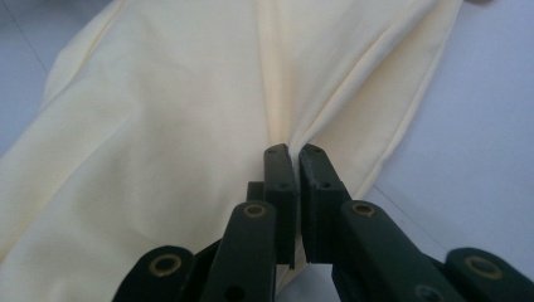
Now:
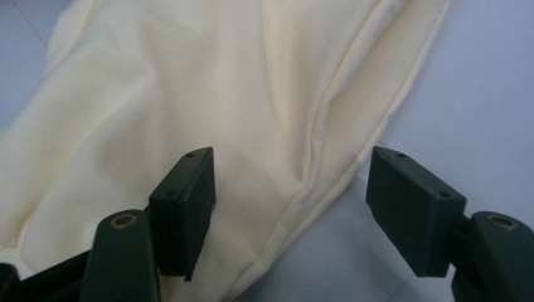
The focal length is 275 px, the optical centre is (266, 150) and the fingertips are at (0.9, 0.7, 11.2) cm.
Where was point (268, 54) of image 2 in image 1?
[264, 93]
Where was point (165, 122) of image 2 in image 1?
[147, 160]
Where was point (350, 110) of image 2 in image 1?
[344, 154]
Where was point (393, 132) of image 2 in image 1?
[387, 177]
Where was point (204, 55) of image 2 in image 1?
[200, 91]
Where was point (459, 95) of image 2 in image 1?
[453, 139]
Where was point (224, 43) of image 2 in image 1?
[221, 80]
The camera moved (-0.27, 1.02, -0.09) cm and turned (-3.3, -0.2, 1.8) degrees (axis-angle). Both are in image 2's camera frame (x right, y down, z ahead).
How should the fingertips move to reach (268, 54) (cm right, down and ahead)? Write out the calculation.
In image 1: (264, 93)
Lens distortion: small
Without the rotation = (264, 93) rotated by (3.3, 0.2, -1.8) degrees = (263, 76)
Shift in y = 76 − 54 = 22 px
Pixels from centre = 76 − 150 = -74 px
Depth = (focal length × move down − pixels from centre × move ahead) ÷ shift = (275 × 1.02 − (-74) × (-0.09)) ÷ 22 = (280.5 − 6.66) ÷ 22 = 273.84 ÷ 22 = 12.4 cm
Right of the camera = (x − centre x) × depth ÷ focal length = (268 − 266) × 12.4 ÷ 275 = 0.1 cm
Down from the camera = (y − centre y) × depth ÷ focal length = (54 − 150) × 12.4 ÷ 275 = -4.3 cm
Offset = (right, down, depth) − fingertips = (0.1, -4.3, 12.4) − (0.9, 0.7, 11.2) = (-0.8, -5.0, 1.2) cm
Between the fingers? no
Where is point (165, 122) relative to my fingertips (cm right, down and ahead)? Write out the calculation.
In image 1: (147, 160)
Lens distortion: small
Without the rotation = (147, 160) rotated by (3.3, 0.2, -1.8) degrees = (148, 148)
Shift in y = 148 − 122 = 26 px
Pixels from centre = 148 − 150 = -2 px
Depth = (focal length × move down − pixels from centre × move ahead) ÷ shift = (275 × 1.02 − (-2) × (-0.09)) ÷ 26 = (280.5 − 0.18) ÷ 26 = 280.32 ÷ 26 = 10.8 cm
Right of the camera = (x − centre x) × depth ÷ focal length = (165 − 266) × 10.8 ÷ 275 = -4.0 cm
Down from the camera = (y − centre y) × depth ÷ focal length = (122 − 150) × 10.8 ÷ 275 = -1.1 cm
Offset = (right, down, depth) − fingertips = (-4.0, -1.1, 10.8) − (0.9, 0.7, 11.2) = (-4.9, -1.8, -0.4) cm
Between the fingers? maybe
